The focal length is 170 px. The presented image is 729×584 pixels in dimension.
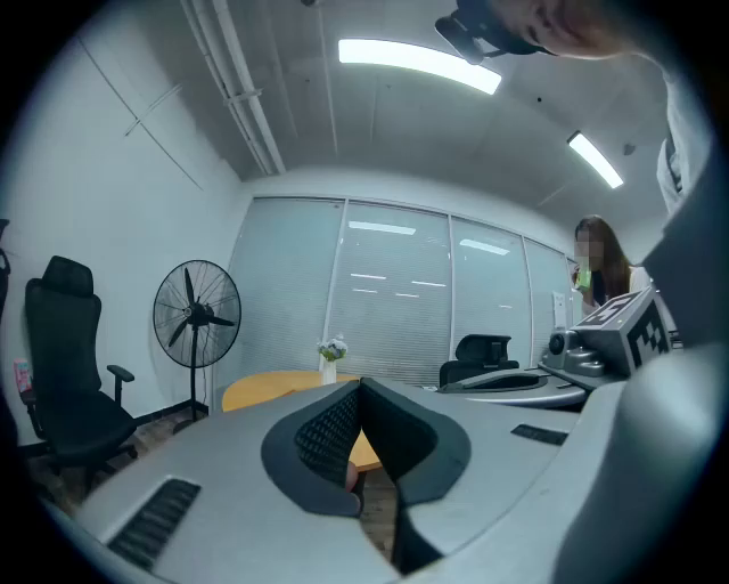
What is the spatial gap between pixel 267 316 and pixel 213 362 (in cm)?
58.0

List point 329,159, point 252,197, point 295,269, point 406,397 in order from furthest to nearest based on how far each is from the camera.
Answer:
point 329,159, point 252,197, point 295,269, point 406,397

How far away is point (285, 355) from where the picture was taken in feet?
4.378

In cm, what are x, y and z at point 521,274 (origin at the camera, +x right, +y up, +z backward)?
(182.5, 21.4, -159.8)

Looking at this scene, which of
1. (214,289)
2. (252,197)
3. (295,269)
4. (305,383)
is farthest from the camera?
(252,197)

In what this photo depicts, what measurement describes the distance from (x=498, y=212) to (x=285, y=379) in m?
2.816

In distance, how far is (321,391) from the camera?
0.090 m

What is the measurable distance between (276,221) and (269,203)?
288 millimetres

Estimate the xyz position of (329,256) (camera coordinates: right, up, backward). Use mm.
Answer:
(-318, 332, -1523)

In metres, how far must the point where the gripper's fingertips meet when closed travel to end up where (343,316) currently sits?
1.331

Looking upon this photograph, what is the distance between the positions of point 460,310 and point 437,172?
169.8cm

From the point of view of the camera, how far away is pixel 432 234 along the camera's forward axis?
1615 millimetres

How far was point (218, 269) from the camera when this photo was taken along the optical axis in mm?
1017

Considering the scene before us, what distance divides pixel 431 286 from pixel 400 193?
106.8 cm

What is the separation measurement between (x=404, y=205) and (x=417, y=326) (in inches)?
47.78

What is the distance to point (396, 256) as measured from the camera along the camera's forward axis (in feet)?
5.076

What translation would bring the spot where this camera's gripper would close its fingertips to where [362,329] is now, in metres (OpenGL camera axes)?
(-0.025, -0.250, -1.295)

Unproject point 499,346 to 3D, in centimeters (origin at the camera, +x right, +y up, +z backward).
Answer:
(73.5, -29.3, -77.7)

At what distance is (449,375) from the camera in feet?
2.684

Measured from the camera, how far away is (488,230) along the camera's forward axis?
66.28 inches

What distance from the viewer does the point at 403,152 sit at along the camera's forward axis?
1.825 m

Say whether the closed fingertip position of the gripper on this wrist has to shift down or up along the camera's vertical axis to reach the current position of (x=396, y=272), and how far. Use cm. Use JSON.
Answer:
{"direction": "up", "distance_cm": 23.7}

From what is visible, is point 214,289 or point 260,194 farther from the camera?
point 260,194

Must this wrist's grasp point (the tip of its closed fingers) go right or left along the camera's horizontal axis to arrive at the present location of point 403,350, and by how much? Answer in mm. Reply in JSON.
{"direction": "right", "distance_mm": 318}

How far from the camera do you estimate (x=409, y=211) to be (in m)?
1.660

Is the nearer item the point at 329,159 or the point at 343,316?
the point at 343,316
